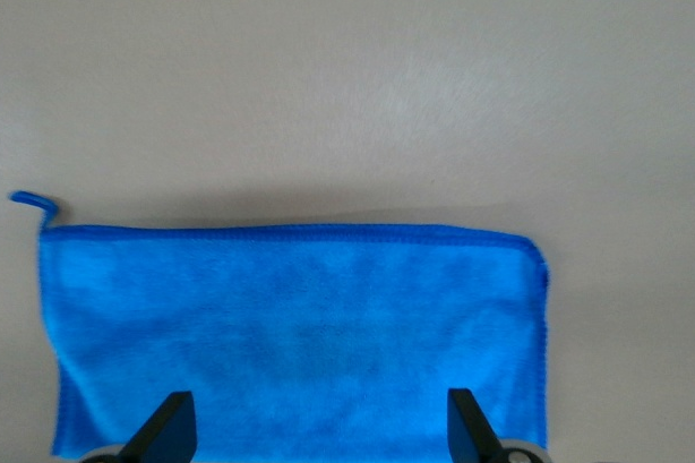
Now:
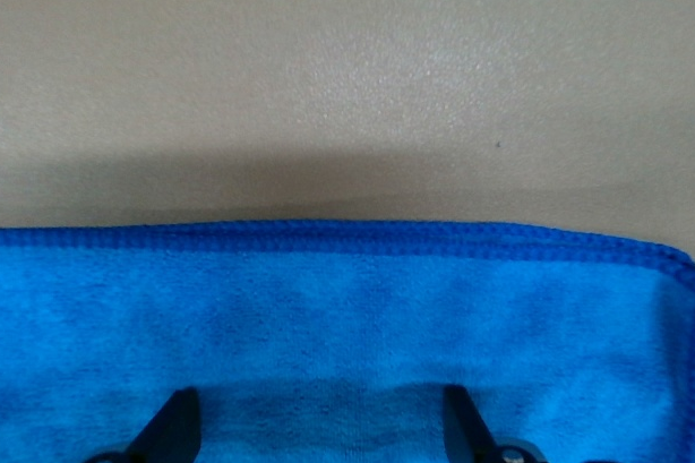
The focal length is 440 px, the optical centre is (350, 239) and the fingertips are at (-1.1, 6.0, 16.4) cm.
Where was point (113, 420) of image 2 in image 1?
[217, 339]
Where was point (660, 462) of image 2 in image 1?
[530, 362]
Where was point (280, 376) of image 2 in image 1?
[312, 312]
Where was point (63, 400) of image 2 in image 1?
[191, 325]
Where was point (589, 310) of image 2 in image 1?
[486, 273]
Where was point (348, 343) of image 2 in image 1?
[351, 292]
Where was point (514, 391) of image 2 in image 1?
[445, 320]
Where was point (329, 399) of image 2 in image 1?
[340, 326]
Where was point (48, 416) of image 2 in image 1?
[182, 335]
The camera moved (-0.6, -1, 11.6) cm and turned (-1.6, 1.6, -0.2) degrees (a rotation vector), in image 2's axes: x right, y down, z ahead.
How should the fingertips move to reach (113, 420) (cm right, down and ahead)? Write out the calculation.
Same point in image 1: (217, 339)
Lens distortion: small
Without the rotation = (217, 339) rotated by (1.6, -1.6, 0.2) degrees = (204, 326)
Disparity in y = 326 - 420 = -94 px
Pixels from centre = 326 - 239 = 87 px
Depth = (focal length × move down - pixels from centre × move ahead) / disparity = (440 × (-1) - 87 × 11.6) / (-94) = (-440 - 1009.2) / (-94) = -1449.2 / (-94) = 15.4 cm
Right of the camera = (x - centre x) × depth / focal length = (113 - 350) × 15.4 / 440 = -8.3 cm
Down from the camera = (y - centre y) × depth / focal length = (420 - 239) × 15.4 / 440 = 6.3 cm
Offset = (right, down, depth) - fingertips = (-8.3, 6.3, 15.4) - (-1.1, 6.0, 16.4) = (-7.2, 0.3, -1.0) cm
Would the fingertips close on that exact spot? no
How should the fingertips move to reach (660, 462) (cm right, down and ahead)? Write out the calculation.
Same point in image 1: (530, 362)
Lens distortion: small
Without the rotation = (530, 362) rotated by (1.6, -1.6, 0.2) degrees = (514, 348)
Disparity in x = 514 - 660 = -146 px
Pixels from centre = 514 - 350 = 164 px
Depth = (focal length × move right - pixels from centre × move ahead) / disparity = (440 × (-0.6) - 164 × 11.6) / (-146) = (-264 - 1902.4) / (-146) = -2166.4 / (-146) = 14.8 cm
Right of the camera ≈ 10.6 cm
Down from the camera ≈ 7.6 cm
Offset = (right, down, depth) - fingertips = (10.6, 7.6, 14.8) - (-1.1, 6.0, 16.4) = (11.7, 1.6, -1.6) cm
Would the fingertips close on that exact spot? no
